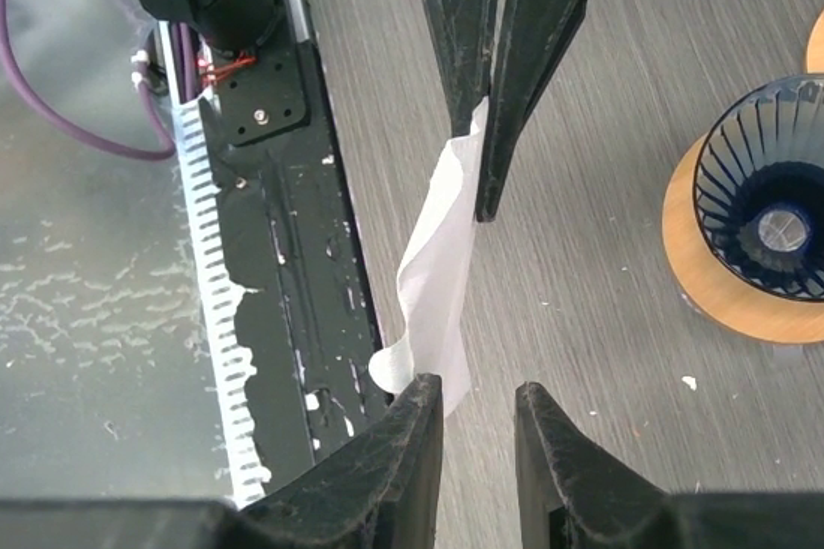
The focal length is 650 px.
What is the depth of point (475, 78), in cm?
16.9
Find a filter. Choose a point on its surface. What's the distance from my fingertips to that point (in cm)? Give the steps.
Where the fingertips would meet: at (476, 394), depth ≈ 14.9 cm
Filter: at (821, 171), depth ≈ 30.8 cm
Forward = object depth - fingertip depth = 30.8 - 14.9 = 15.9 cm
Right of the fingertips ≈ 16.2 cm
Down from the fingertips ≈ -8.7 cm
Straight-line distance = sqrt(forward^2 + right^2 + down^2) = sqrt(15.9^2 + 16.2^2 + (-8.7)^2) = 24.3 cm
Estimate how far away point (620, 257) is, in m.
0.42
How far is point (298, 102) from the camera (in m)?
0.49
